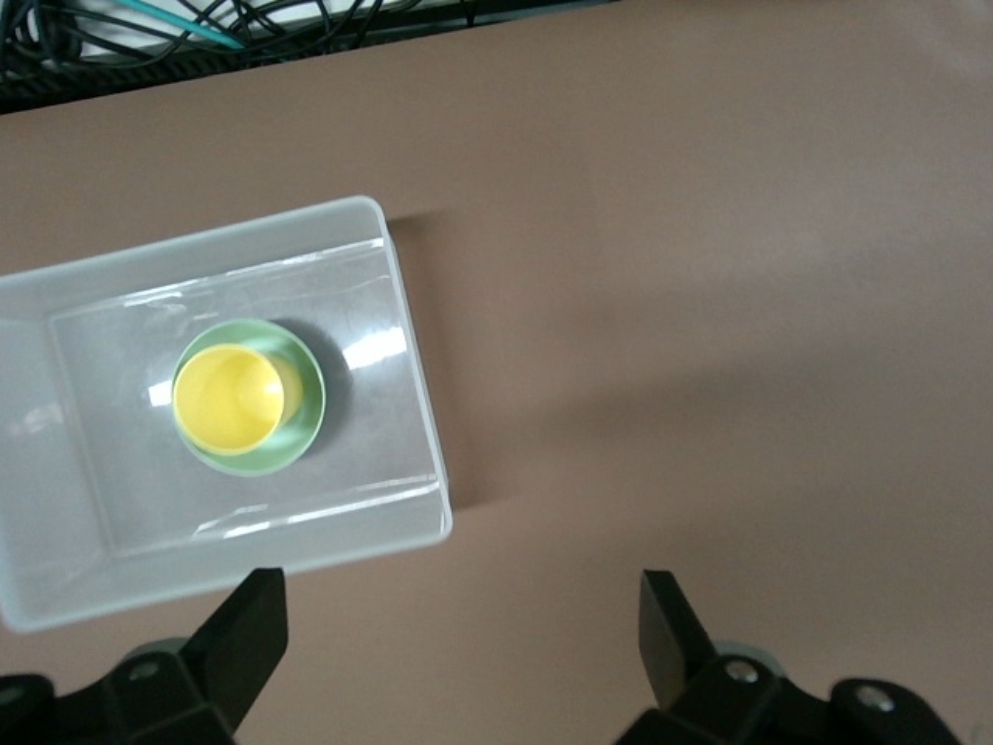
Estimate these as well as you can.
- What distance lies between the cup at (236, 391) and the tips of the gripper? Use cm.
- 34.9 centimetres.
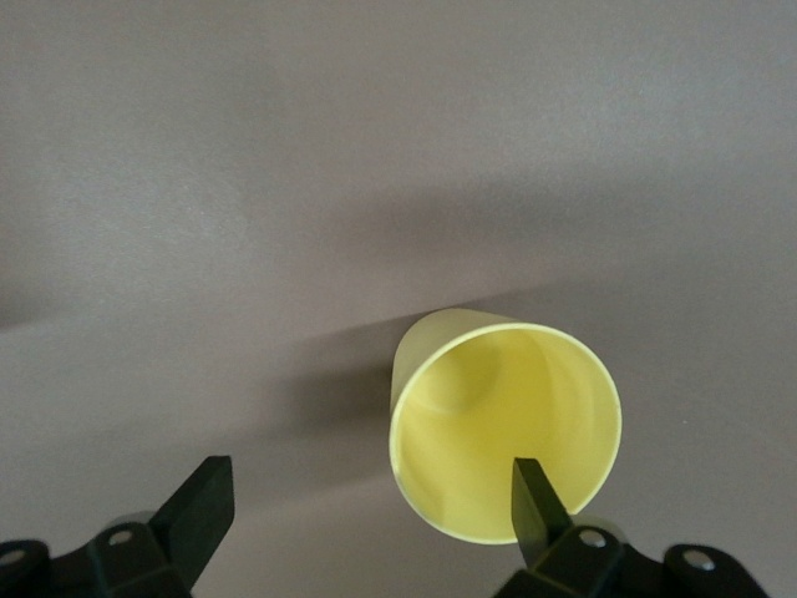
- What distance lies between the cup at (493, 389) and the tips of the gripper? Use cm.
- 8.8 centimetres.
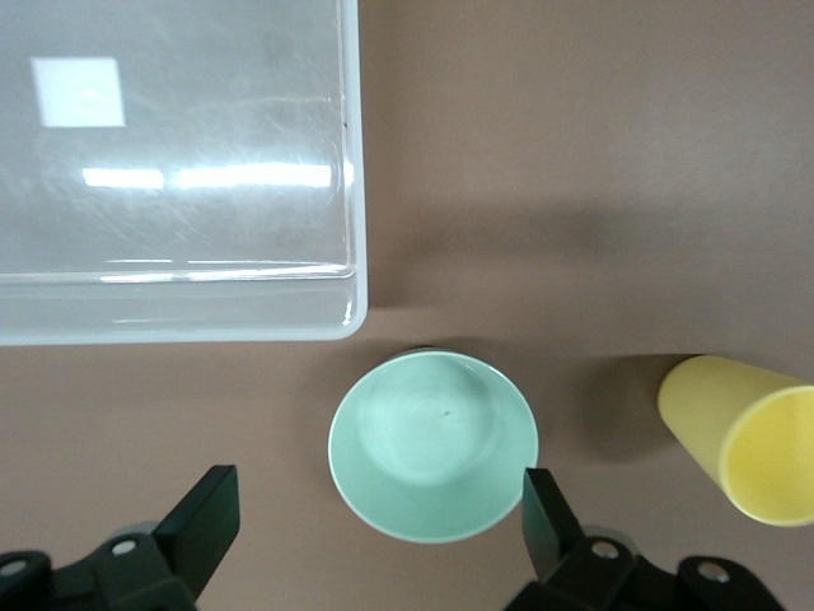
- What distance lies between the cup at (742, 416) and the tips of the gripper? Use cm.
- 19.0 centimetres.
